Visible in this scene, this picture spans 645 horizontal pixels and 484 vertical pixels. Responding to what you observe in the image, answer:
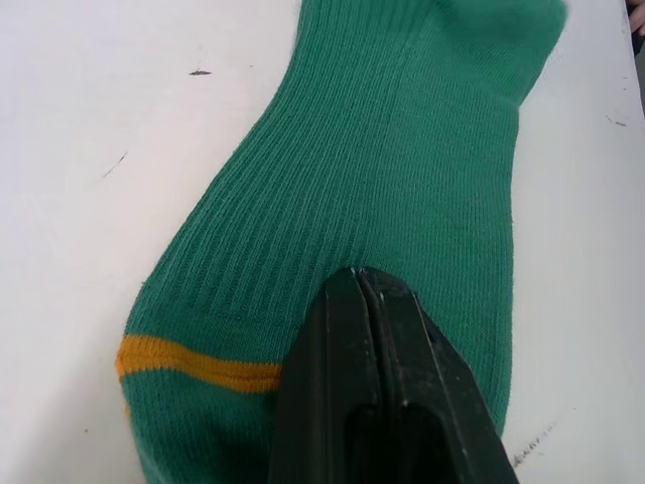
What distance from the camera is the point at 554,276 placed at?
110 millimetres

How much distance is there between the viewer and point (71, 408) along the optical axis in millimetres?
81

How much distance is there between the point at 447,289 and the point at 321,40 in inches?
3.48

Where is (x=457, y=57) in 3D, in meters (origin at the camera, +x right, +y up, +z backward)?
(0.046, 0.061, -0.135)

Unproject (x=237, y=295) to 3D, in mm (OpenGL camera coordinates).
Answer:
(-18, -12, -86)

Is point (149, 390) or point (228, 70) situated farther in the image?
point (228, 70)

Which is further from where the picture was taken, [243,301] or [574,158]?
[574,158]

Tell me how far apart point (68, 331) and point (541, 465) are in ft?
0.361

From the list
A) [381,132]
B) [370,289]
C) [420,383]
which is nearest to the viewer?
[420,383]

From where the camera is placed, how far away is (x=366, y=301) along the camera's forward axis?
0.246 feet

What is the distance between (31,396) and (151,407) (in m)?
0.034

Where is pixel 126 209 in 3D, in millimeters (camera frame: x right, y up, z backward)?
(-52, 8, -108)

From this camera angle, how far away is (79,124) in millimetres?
125

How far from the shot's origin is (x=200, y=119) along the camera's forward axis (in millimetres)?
128

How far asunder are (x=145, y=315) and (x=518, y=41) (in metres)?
0.150

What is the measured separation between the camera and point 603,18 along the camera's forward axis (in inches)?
7.36

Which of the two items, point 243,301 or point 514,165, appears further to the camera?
point 514,165

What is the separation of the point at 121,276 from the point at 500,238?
9.7 cm

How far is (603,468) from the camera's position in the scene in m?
0.090

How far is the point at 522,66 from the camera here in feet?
0.463

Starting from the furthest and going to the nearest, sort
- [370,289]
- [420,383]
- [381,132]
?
[381,132] → [370,289] → [420,383]

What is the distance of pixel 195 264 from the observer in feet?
0.286
